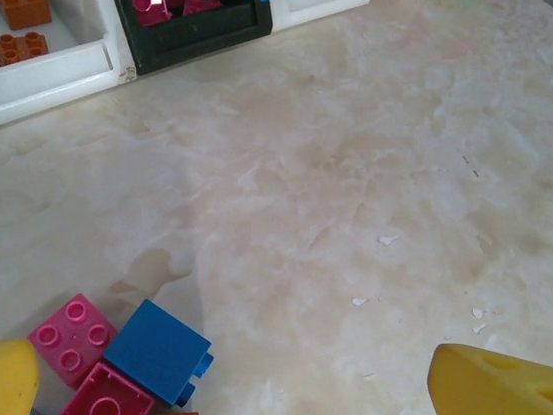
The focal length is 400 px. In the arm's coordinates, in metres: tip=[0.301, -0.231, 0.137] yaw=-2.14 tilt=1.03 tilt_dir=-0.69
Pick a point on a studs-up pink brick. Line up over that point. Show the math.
Studs-up pink brick: pixel (72, 340)
Spot straight below the gripper: (191, 407)
Gap right in the image: about -0.057 m
Gap up in the image: about 0.029 m
Image right, in the arm's axes = (cos(yaw), sin(yaw)) = (cos(-2.14), sin(-2.14)) = (-0.539, -0.842)
Image up, in the arm's axes = (-sin(yaw), cos(yaw)) = (0.842, -0.539)
Move = gap right * image right + gap up * image up = -0.057 * (-0.539, -0.842) + 0.029 * (0.842, -0.539) = (0.055, 0.032) m
New position = tip + move = (0.301, -0.231) + (0.055, 0.032) = (0.356, -0.199) m
Distance to move = sqrt(0.055^2 + 0.032^2) = 0.064 m
Lined up to begin with (within 0.02 m)? 0.064 >= 0.02, so no
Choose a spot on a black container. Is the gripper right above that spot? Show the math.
Black container: pixel (166, 44)
Spot straight below the gripper: (191, 407)
Gap right in the image: about -0.032 m
Gap up in the image: about 0.225 m
Image right, in the arm's axes = (cos(yaw), sin(yaw)) = (cos(-2.14), sin(-2.14)) = (-0.539, -0.842)
Image up, in the arm's axes = (-sin(yaw), cos(yaw)) = (0.842, -0.539)
Move = gap right * image right + gap up * image up = -0.032 * (-0.539, -0.842) + 0.225 * (0.842, -0.539) = (0.207, -0.094) m
New position = tip + move = (0.301, -0.231) + (0.207, -0.094) = (0.508, -0.325) m
Distance to move = sqrt(0.207^2 + (-0.094)^2) = 0.227 m
Lined up (within 0.02 m)? 0.227 >= 0.02, so no
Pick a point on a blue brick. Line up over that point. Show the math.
Blue brick: pixel (157, 351)
Spot straight below the gripper: (191, 407)
Gap right in the image: about -0.016 m
Gap up in the image: about 0.023 m
Image right, in the arm's axes = (cos(yaw), sin(yaw)) = (cos(-2.14), sin(-2.14)) = (-0.539, -0.842)
Image up, in the arm's axes = (-sin(yaw), cos(yaw)) = (0.842, -0.539)
Move = gap right * image right + gap up * image up = -0.016 * (-0.539, -0.842) + 0.023 * (0.842, -0.539) = (0.028, 0.001) m
New position = tip + move = (0.301, -0.231) + (0.028, 0.001) = (0.329, -0.230) m
Distance to move = sqrt(0.028^2 + 0.001^2) = 0.028 m
Lined up to begin with (within 0.02 m)? 0.028 >= 0.02, so no
